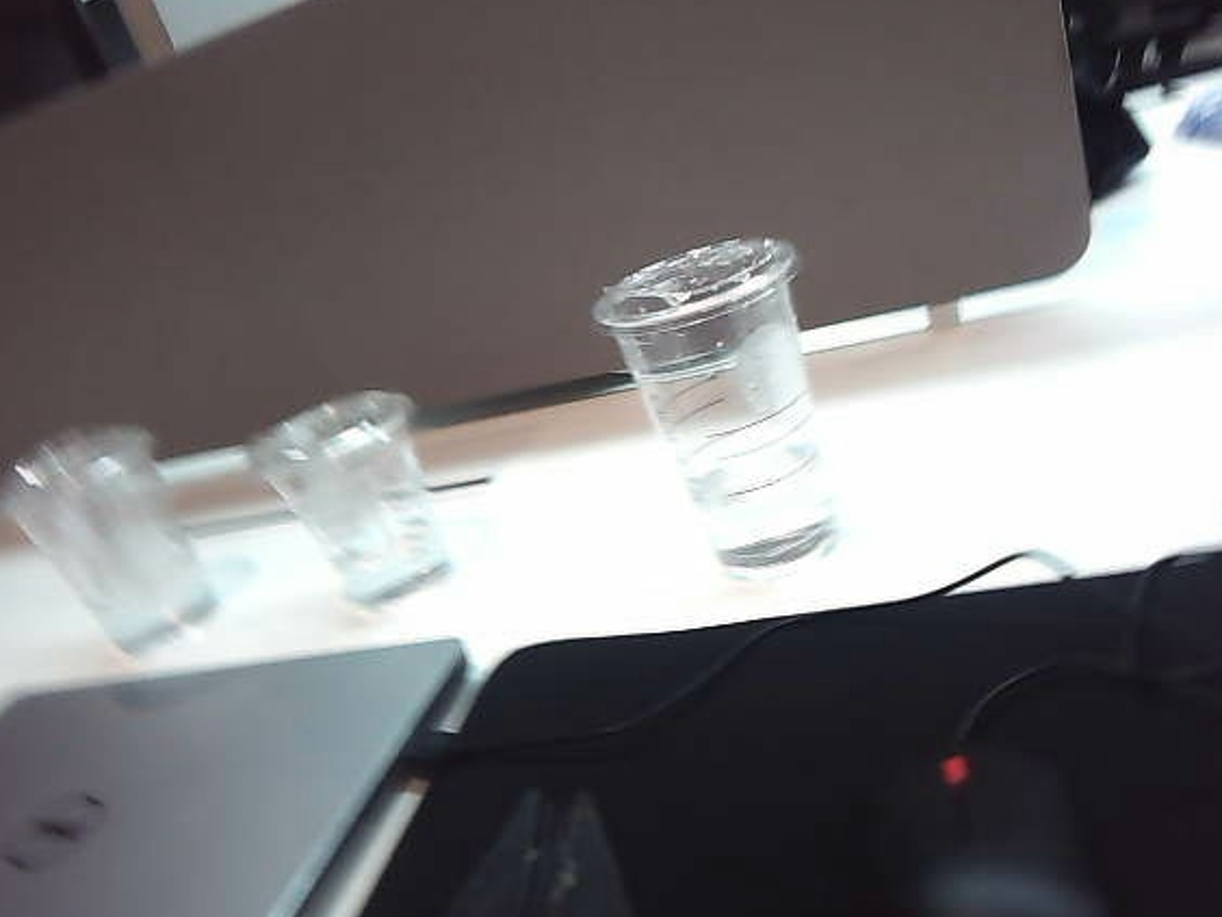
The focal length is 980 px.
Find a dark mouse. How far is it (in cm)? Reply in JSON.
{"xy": [991, 896], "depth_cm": 24.5}
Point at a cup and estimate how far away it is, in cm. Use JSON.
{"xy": [700, 321], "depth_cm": 41.5}
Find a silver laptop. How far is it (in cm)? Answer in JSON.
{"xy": [148, 827], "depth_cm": 42.3}
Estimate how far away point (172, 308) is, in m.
0.88
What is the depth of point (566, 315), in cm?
78.3
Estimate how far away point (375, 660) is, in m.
0.49
